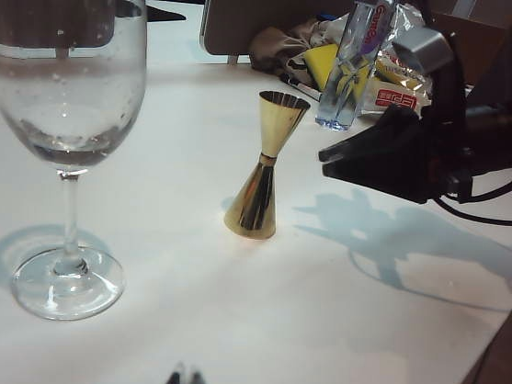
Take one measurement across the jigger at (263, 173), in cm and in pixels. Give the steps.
Physical span ≈ 13.0 cm
Edge pixels: (246, 236), (286, 94)
Span in pixels = √((286 − 246)² + (236 − 94)²) = 148 px
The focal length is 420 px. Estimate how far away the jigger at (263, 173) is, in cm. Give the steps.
Depth = focal length × physical span / span in pixels = 420 × 13.0 / 148 = 36.9 cm
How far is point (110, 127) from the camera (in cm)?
21.6
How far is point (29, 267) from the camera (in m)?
0.294
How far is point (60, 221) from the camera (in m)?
0.350
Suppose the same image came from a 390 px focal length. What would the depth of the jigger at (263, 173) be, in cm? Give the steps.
Depth = focal length × physical span / span in pixels = 390 × 13.0 / 148 = 34.3 cm
